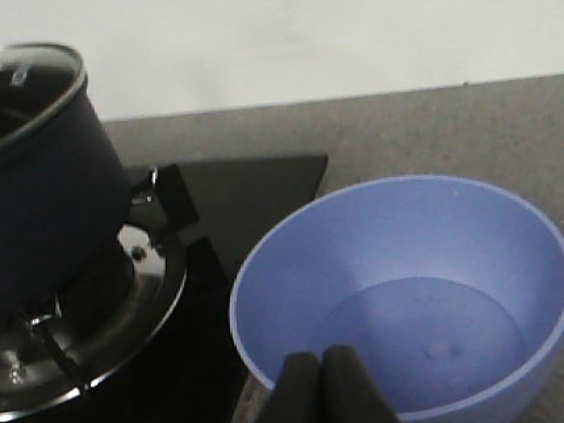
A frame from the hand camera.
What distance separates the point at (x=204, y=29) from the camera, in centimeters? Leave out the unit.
59.4
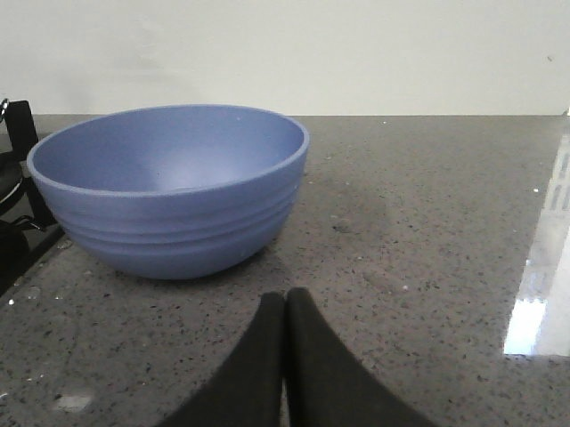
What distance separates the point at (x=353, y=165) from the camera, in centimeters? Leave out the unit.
40.2
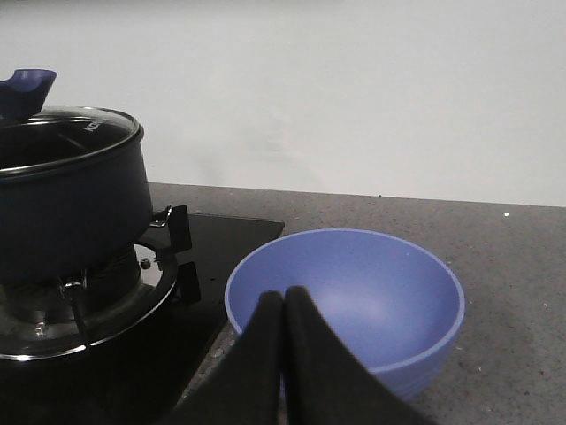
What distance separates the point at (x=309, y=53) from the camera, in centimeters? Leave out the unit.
54.1
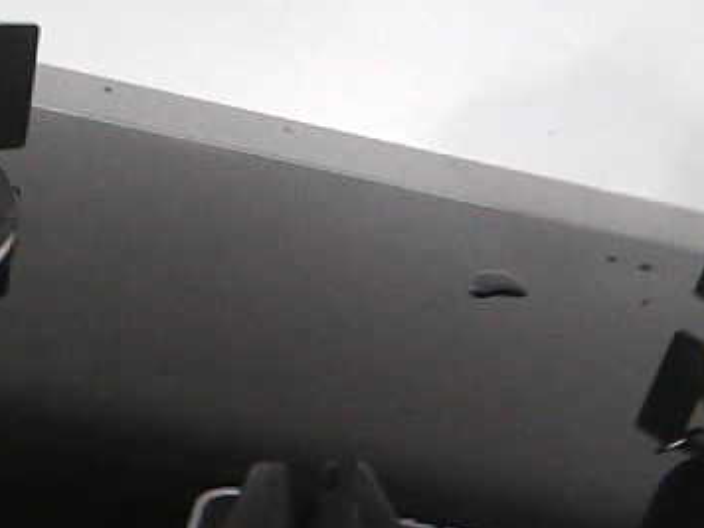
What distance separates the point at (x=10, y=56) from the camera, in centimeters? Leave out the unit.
35.0
